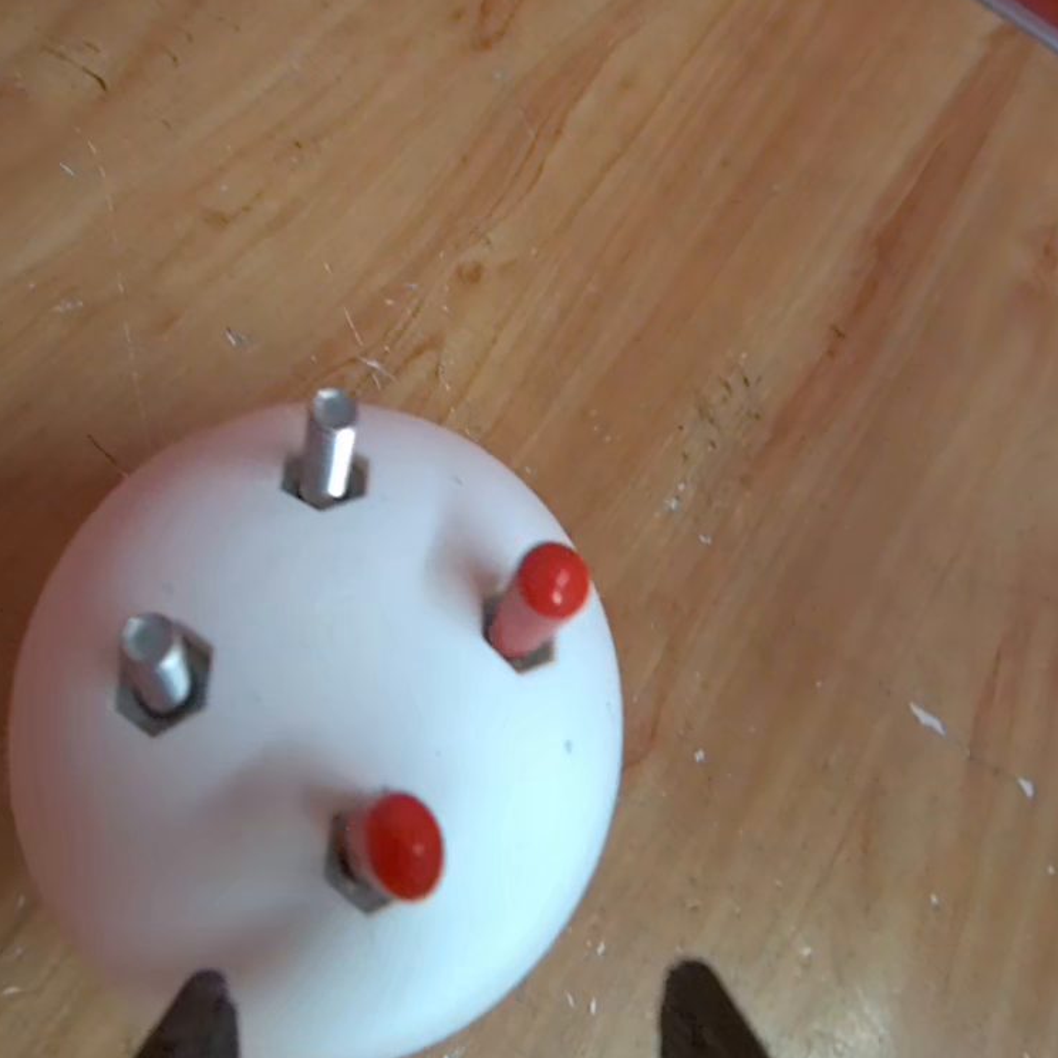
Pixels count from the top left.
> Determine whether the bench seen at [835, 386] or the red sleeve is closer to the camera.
The red sleeve
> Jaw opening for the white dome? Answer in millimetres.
100 millimetres
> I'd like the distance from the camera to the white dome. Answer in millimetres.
146 millimetres
